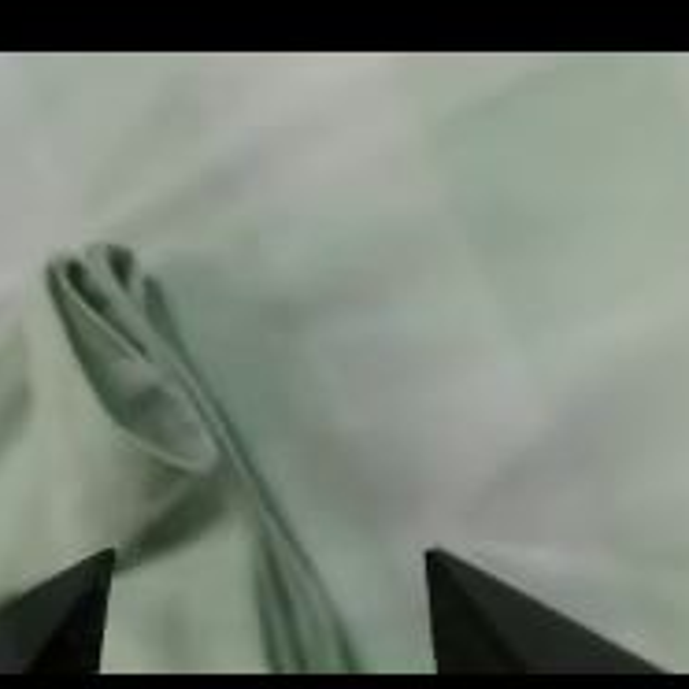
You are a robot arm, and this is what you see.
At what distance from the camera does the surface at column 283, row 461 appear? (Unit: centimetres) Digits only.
17.9
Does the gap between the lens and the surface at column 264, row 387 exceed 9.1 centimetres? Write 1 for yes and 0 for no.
1
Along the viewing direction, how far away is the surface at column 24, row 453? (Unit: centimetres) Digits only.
20.8
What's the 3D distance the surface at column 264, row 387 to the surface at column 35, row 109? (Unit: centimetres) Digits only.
8.4
